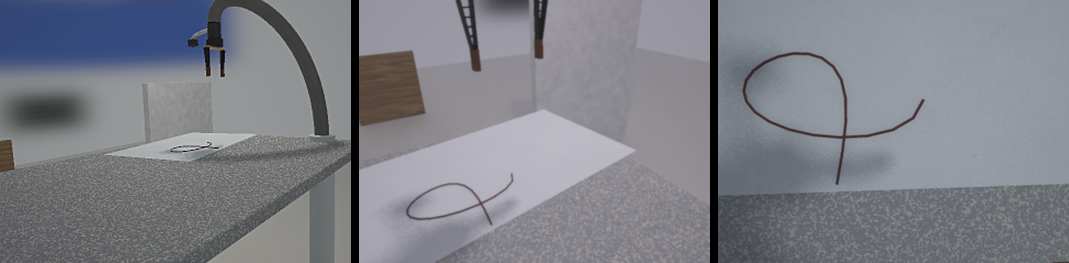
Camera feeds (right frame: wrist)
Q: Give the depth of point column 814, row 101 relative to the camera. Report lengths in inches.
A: 14.7 inches
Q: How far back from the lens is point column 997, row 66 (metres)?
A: 0.368 metres
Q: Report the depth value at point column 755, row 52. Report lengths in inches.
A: 14.4 inches
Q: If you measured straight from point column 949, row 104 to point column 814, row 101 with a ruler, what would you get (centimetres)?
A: 16.6 centimetres
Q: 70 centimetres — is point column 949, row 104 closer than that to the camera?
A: yes
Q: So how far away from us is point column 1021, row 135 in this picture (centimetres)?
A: 38.1 centimetres
